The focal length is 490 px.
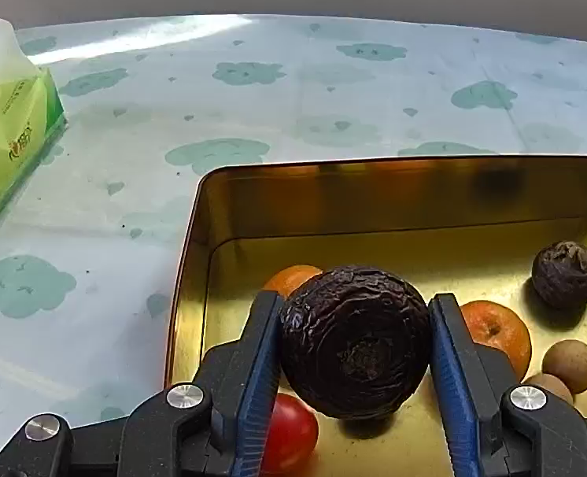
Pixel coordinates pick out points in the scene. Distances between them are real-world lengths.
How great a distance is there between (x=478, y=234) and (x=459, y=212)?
19 millimetres

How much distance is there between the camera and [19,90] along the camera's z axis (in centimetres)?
28.5

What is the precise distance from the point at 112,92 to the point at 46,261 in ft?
0.641

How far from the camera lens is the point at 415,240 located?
255 mm

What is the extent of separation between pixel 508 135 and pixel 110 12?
0.602 meters

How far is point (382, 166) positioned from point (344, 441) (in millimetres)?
127

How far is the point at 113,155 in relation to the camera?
0.321 metres

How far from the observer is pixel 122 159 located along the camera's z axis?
31.8 centimetres

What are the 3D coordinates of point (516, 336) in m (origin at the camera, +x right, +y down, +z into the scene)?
(0.085, 0.040, 0.172)

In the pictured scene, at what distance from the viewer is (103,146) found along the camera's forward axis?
1.088 ft

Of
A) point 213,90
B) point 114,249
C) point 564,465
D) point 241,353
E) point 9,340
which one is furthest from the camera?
point 213,90

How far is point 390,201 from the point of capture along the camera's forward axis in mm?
242

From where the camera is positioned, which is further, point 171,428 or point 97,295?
point 97,295

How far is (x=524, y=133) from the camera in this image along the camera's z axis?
1.082 feet

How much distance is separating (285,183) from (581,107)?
29.9 cm

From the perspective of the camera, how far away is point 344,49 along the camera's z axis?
0.435 m

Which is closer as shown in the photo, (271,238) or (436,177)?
(436,177)

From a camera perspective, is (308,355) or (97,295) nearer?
(308,355)

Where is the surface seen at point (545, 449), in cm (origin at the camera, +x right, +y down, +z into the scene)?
(3.9, 3.5, 6.5)

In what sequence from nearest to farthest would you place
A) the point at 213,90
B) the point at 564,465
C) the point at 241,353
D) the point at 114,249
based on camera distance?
1. the point at 564,465
2. the point at 241,353
3. the point at 114,249
4. the point at 213,90

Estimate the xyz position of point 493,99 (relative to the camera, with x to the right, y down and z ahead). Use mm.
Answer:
(166, -114, 367)

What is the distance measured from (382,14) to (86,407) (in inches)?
22.91

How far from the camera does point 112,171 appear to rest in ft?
1.014
